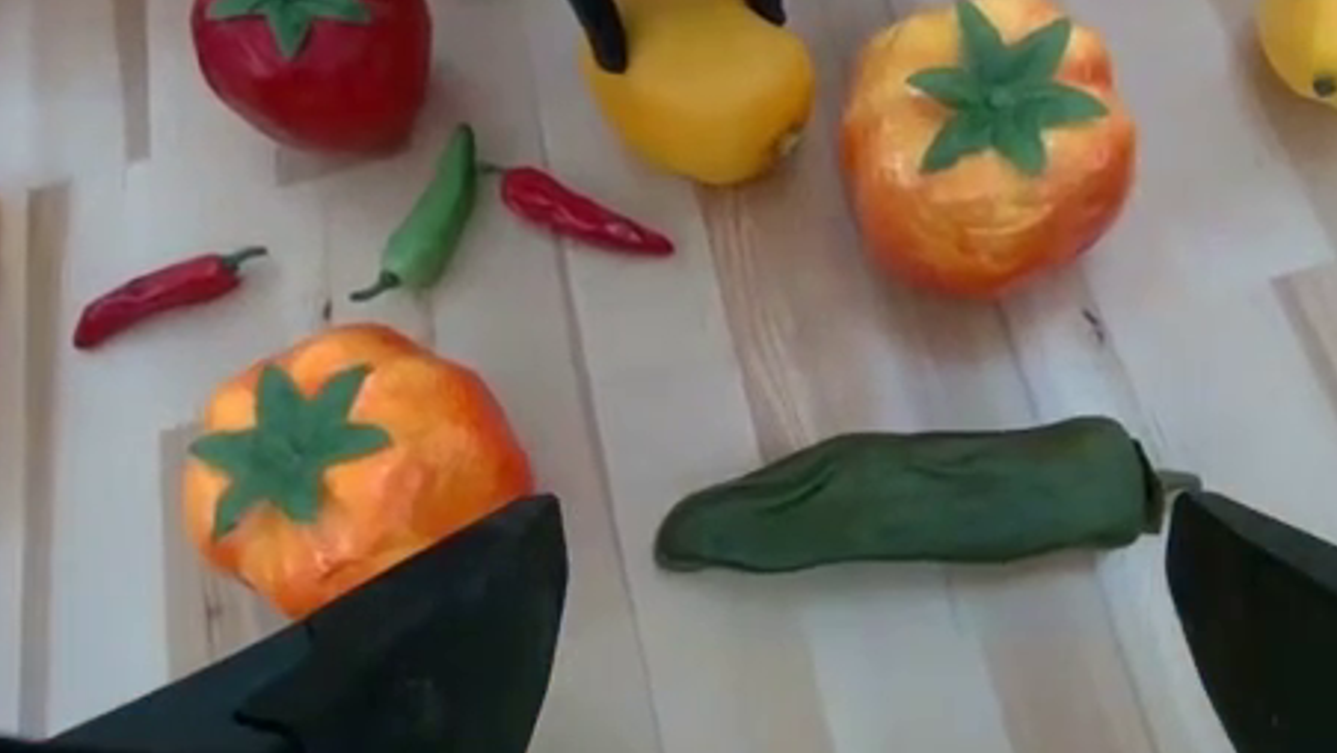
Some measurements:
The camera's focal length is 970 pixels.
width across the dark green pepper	31 millimeters
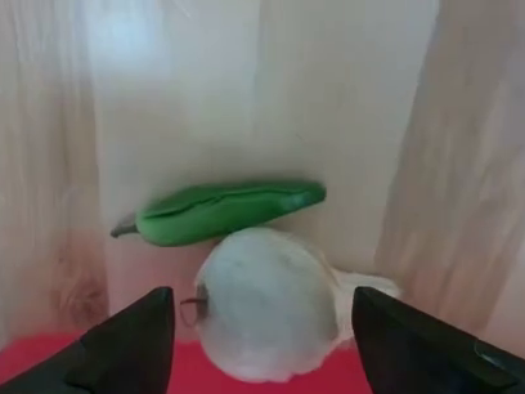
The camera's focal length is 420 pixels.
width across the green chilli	15 millimeters
